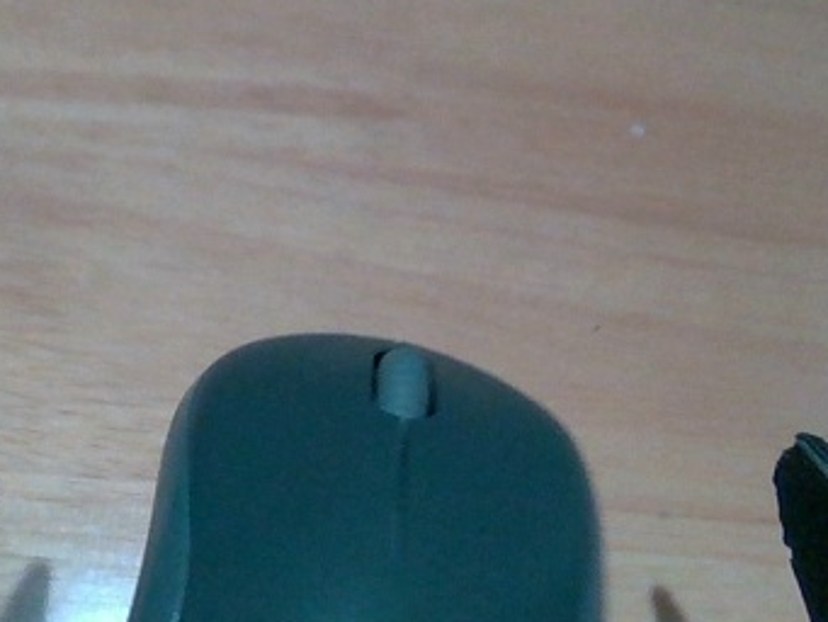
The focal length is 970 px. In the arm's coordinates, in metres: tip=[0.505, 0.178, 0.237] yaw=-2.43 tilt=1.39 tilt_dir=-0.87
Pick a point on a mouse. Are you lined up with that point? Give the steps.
Mouse: at (360, 611)
Where the gripper would land if lowered vertically: (363, 511)
Offset right in the picture ≈ -0.001 m
Offset up in the picture ≈ -0.012 m
Picture right, in the arm's axes = (cos(yaw), sin(yaw)) = (cos(-2.43), sin(-2.43)) = (-0.757, -0.653)
Picture up, in the arm's axes = (-sin(yaw), cos(yaw)) = (0.653, -0.757)
Move = offset right · picture right + offset up · picture up = -0.001 · (-0.757, -0.653) + (-0.012) · (0.653, -0.757) = (-0.007, 0.010) m
Goal = tip + move = (0.505, 0.178) + (-0.007, 0.010) = (0.498, 0.188) m
Length of the move = √((-0.007)² + 0.010²) = 0.012 m
Lined up (within 0.02 m)? 0.012 < 0.02, so yes
